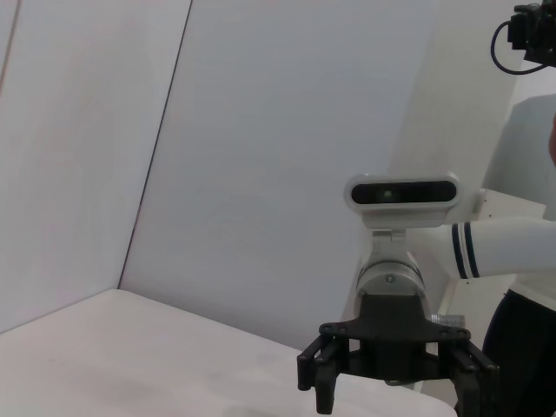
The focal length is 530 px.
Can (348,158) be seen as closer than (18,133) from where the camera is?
No

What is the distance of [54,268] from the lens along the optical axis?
708 millimetres

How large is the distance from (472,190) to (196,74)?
1.228 m

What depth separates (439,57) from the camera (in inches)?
71.92

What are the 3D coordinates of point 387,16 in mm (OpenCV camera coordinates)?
(188, -317, 869)

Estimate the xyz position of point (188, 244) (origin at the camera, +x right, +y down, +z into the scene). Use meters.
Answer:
(-0.143, 0.058, 0.907)

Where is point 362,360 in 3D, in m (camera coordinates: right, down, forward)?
(0.072, 0.119, 0.425)

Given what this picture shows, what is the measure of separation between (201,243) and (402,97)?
16.31 inches

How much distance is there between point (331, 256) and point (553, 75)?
1693 millimetres

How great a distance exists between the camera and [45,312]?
2.362 ft

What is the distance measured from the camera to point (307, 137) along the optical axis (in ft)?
2.880

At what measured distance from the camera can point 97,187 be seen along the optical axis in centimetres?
75.4

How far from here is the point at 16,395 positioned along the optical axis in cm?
53.1

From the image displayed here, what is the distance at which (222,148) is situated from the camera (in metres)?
0.892

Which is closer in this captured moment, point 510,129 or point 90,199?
point 90,199

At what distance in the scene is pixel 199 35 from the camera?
88.5 cm

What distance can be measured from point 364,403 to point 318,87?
1.622ft

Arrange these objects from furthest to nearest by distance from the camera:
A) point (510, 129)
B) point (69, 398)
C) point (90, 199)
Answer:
point (510, 129), point (90, 199), point (69, 398)

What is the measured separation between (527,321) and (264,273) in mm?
478

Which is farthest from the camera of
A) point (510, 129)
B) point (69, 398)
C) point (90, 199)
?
point (510, 129)

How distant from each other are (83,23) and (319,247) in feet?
1.589

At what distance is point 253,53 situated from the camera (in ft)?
2.893

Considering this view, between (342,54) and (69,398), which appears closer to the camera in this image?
(69,398)
